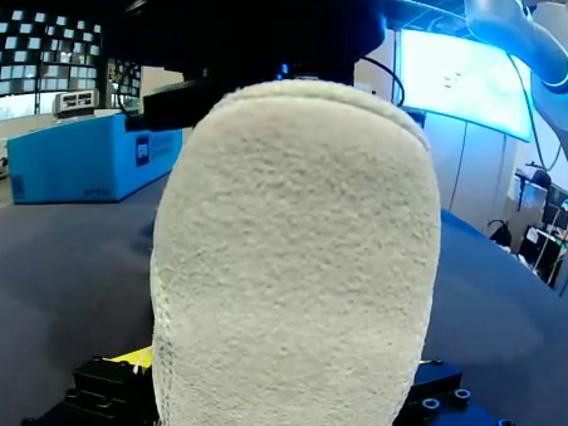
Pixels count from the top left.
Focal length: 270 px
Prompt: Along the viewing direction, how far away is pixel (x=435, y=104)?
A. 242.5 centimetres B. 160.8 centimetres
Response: B

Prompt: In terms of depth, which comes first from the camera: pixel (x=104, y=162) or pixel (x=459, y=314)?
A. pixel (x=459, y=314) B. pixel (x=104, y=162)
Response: A

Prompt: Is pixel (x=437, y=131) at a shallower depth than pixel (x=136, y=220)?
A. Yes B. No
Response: B

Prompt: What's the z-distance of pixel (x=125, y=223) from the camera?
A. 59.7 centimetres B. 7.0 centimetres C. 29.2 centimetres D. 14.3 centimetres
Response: C

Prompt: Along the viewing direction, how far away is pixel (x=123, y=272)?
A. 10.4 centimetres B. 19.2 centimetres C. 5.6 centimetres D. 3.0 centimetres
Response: B

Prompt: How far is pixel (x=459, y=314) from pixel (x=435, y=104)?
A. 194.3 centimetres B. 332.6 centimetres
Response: A

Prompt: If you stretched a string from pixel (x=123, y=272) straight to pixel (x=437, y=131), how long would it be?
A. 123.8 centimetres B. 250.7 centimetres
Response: B

